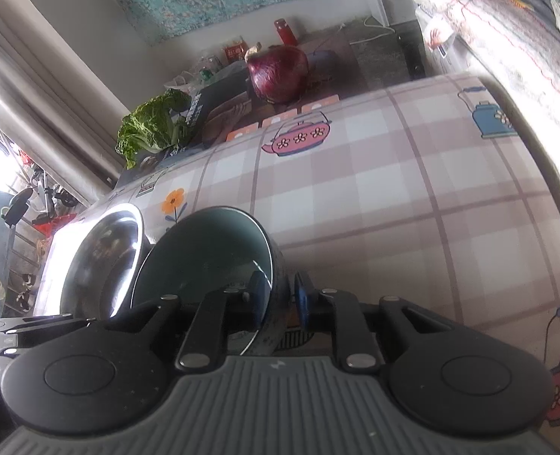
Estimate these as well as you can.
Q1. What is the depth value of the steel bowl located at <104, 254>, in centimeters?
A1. I'd estimate 29.6 cm.

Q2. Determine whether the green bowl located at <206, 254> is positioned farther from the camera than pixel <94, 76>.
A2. no

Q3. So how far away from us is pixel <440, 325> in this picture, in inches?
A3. Maybe 2.8 in.

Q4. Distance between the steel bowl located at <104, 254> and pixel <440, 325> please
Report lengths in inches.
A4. My estimate is 13.6 in.

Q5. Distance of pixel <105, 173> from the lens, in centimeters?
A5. Estimated at 144.5 cm.

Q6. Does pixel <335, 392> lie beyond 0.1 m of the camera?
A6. no

